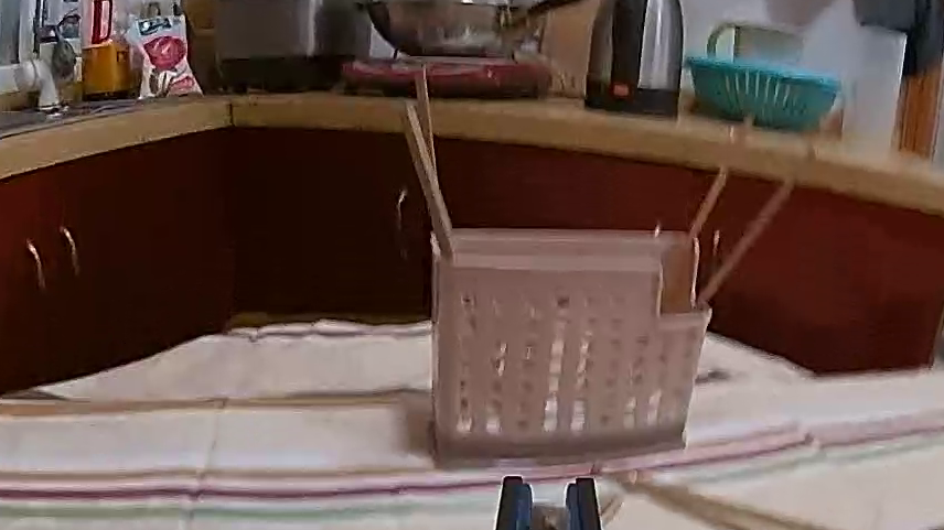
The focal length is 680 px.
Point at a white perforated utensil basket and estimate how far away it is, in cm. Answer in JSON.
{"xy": [558, 354], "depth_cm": 42.6}
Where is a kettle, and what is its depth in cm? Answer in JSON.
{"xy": [637, 31], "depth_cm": 91.2}
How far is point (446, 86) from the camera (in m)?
0.98
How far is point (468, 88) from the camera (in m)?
0.99
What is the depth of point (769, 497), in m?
0.44
